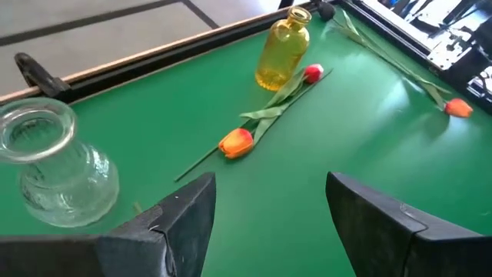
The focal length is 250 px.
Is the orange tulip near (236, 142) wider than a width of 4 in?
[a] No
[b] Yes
a
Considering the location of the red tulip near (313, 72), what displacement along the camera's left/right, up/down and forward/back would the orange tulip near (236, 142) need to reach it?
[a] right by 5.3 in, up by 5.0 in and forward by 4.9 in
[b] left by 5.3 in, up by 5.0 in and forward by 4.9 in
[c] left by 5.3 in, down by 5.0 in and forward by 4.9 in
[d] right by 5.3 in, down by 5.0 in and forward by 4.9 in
a
